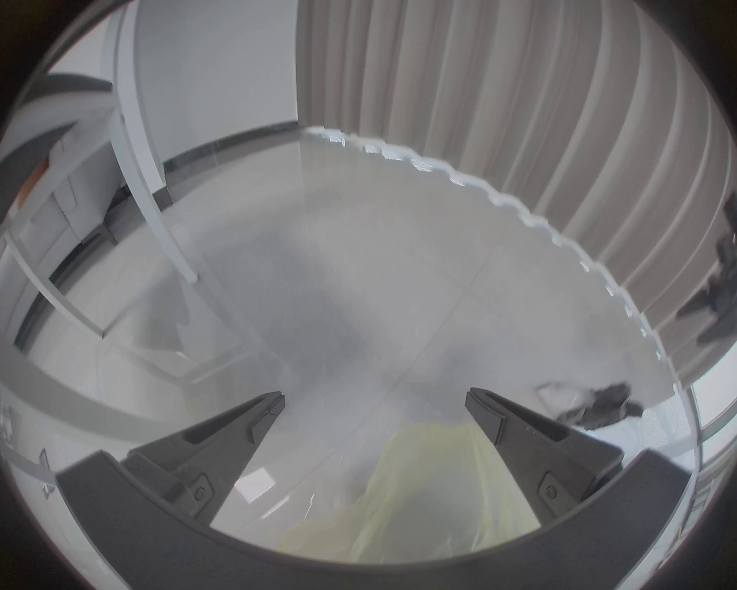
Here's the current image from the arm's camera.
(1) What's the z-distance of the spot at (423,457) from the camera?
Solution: It's roughly 0.244m from the lens.
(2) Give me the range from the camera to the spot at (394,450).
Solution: 0.250m, roughly.
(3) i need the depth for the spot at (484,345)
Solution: 0.362m or so.
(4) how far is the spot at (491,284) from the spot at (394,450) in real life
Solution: Around 0.441m.
